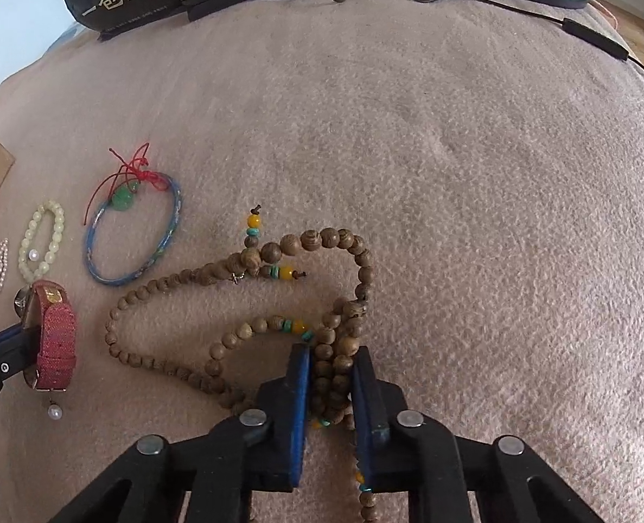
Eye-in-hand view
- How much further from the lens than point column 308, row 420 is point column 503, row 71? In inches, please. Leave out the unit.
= 2.1
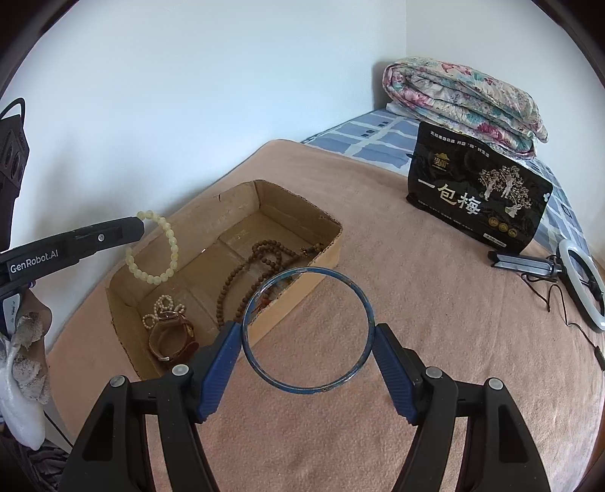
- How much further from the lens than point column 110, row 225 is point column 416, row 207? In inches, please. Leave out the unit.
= 9.6
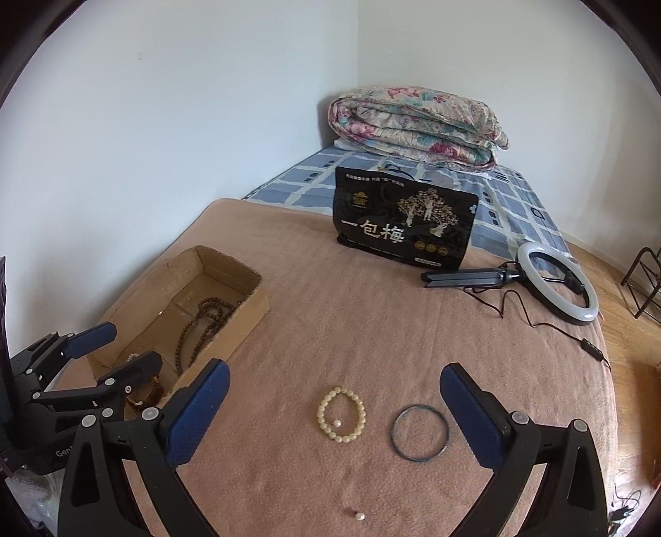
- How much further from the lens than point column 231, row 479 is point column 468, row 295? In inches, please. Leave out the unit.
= 7.4
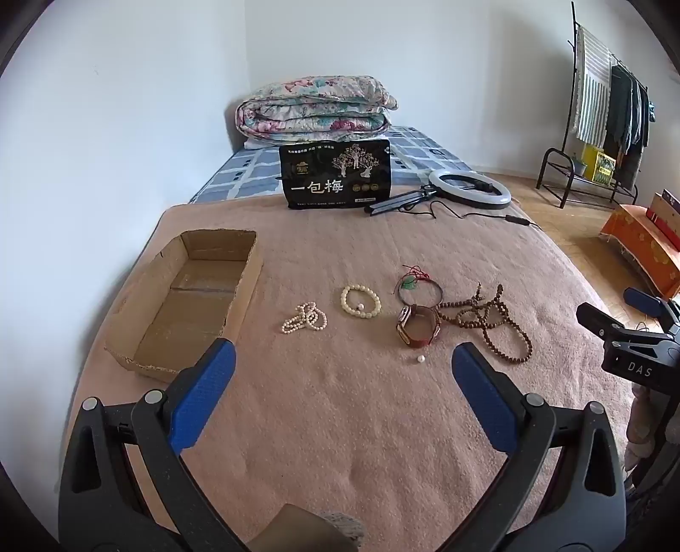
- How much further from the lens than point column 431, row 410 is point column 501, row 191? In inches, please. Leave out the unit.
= 15.8
